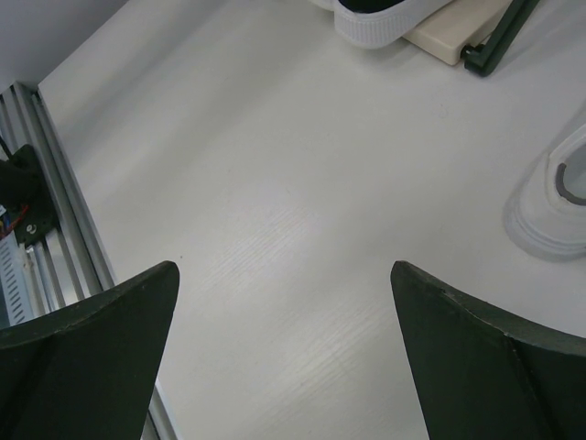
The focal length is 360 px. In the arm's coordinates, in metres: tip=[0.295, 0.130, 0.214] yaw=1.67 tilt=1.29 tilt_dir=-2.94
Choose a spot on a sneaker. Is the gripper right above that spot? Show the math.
Sneaker: at (371, 23)
Where the gripper would land: (358, 328)
Offset right in the image ~ 0.044 m
Offset up in the image ~ 0.281 m
Image right, in the arm's axes = (cos(yaw), sin(yaw)) = (cos(1.67), sin(1.67)) = (-0.099, 0.995)
Image up, in the arm's axes = (-sin(yaw), cos(yaw)) = (-0.995, -0.099)
Move = offset right * image right + offset up * image up = 0.044 * (-0.099, 0.995) + 0.281 * (-0.995, -0.099) = (-0.284, 0.016) m
Target = tip + move = (0.295, 0.130) + (-0.284, 0.016) = (0.011, 0.146) m
Distance to move = sqrt((-0.284)**2 + 0.016**2) = 0.284 m
Lined up (within 0.02 m)? 0.284 >= 0.02, so no
